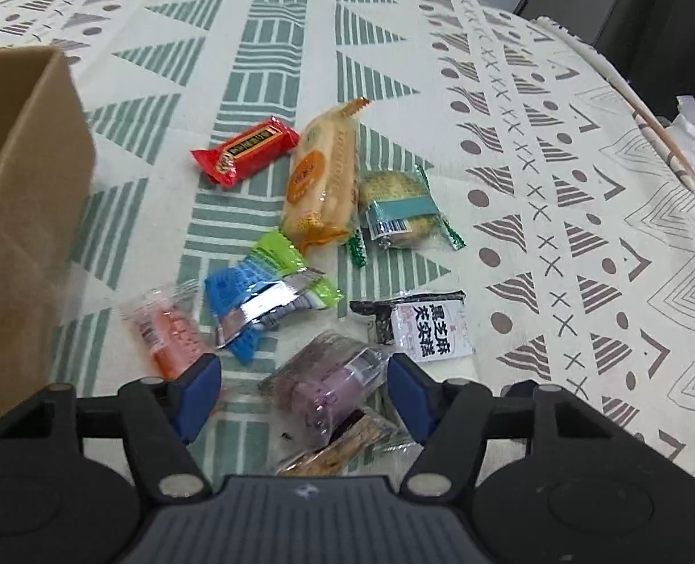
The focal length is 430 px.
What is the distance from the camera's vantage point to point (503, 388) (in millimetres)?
220

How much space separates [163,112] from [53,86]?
0.398 feet

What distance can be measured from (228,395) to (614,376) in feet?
0.815

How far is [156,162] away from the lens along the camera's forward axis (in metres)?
0.220

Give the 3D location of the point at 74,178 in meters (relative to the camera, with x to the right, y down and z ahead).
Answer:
(-0.124, -0.047, 0.159)

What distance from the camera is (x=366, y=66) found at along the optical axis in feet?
1.026

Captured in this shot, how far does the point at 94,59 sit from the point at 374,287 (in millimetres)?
266

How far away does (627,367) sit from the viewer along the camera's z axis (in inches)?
9.94

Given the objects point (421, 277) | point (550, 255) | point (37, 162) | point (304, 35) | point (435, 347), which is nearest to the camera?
point (37, 162)

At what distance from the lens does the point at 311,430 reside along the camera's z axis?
16.1 centimetres

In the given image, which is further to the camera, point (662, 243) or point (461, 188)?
point (662, 243)

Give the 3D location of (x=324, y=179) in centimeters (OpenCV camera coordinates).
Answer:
(-1.1, -5.0, 20.2)

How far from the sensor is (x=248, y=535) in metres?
0.050

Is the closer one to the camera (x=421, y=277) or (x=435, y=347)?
(x=435, y=347)

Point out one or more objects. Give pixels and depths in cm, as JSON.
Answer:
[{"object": "cracker pack", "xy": [338, 450], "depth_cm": 16.4}, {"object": "bench", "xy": [509, 121], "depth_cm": 33.3}, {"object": "purple snack", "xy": [333, 382], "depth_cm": 15.9}]

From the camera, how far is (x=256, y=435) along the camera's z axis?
17.4 cm

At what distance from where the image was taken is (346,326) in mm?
211

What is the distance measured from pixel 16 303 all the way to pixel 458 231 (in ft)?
0.787
